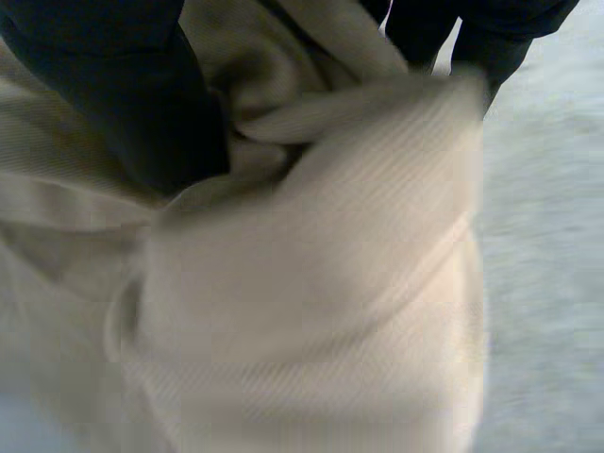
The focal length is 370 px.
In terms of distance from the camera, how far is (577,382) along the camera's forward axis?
493 millimetres

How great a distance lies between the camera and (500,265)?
1.738 ft

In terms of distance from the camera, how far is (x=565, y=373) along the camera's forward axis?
49.7cm

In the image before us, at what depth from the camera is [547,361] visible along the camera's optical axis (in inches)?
19.80

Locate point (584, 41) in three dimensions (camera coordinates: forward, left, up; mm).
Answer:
(548, -425, 271)

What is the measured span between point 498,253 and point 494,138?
0.565 feet

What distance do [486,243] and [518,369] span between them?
0.177 meters

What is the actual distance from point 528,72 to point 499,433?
524mm

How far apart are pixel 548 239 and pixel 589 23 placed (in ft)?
1.089

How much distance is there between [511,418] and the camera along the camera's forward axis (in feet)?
1.647

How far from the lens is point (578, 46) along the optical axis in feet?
1.801

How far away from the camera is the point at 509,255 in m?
0.529

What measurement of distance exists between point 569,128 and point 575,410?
390 mm

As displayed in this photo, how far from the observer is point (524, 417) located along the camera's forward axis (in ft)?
1.638

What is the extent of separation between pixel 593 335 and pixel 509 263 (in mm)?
138

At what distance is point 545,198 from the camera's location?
0.530 metres

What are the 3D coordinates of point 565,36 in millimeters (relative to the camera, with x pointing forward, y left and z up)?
(554, -401, 281)

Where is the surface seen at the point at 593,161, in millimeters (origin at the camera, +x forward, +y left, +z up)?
(525, -420, 88)
